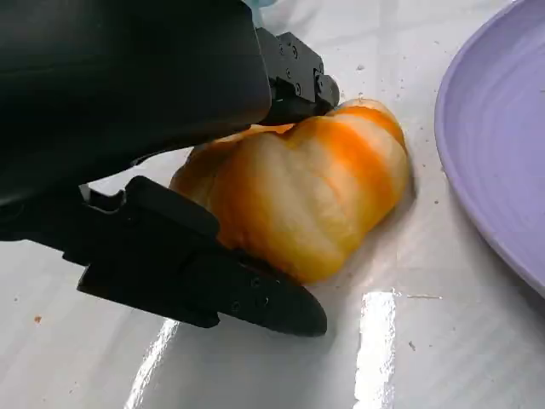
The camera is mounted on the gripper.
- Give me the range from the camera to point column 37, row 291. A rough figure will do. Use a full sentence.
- In camera coordinates, point column 37, row 291 has a depth of 0.19 m.
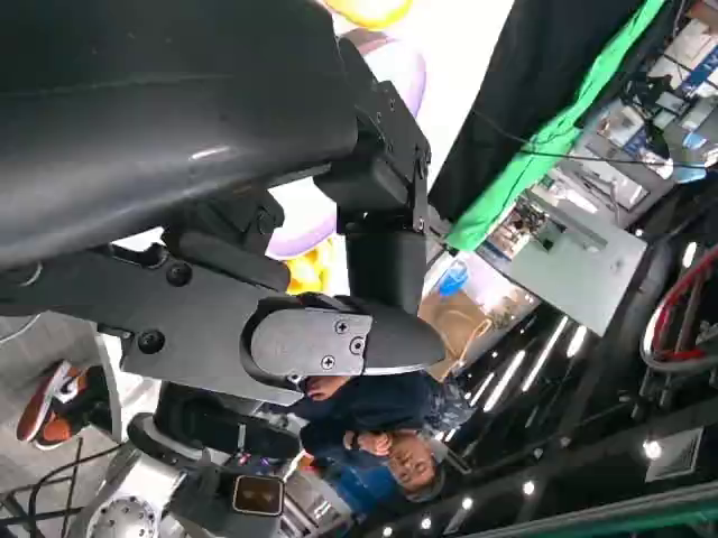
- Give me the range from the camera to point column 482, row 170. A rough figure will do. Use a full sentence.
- In camera coordinates, point column 482, row 170 has a depth of 0.93 m.
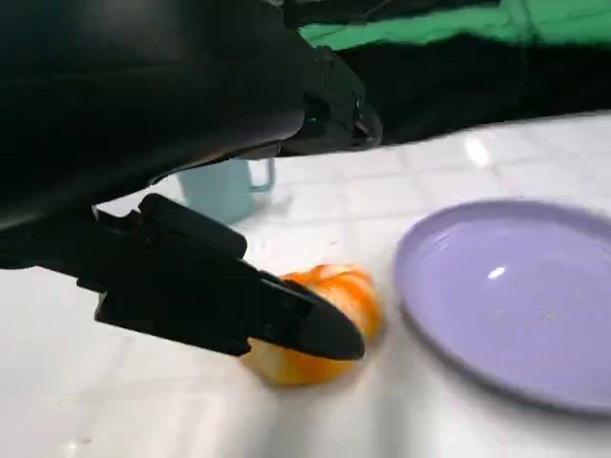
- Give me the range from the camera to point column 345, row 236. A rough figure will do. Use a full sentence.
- In camera coordinates, point column 345, row 236 has a depth of 0.36 m.
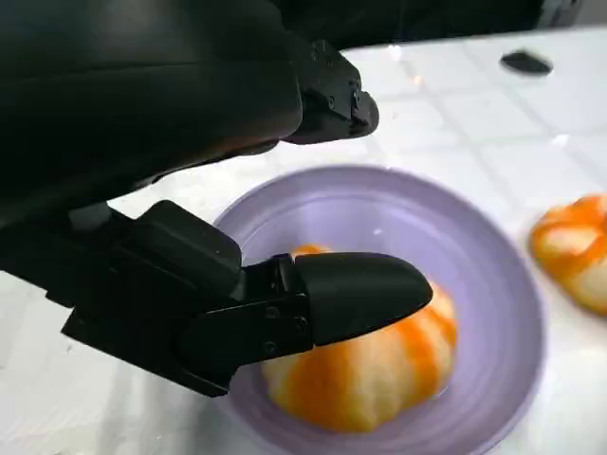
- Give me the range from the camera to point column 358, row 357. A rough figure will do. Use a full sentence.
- In camera coordinates, point column 358, row 357 has a depth of 0.17 m.
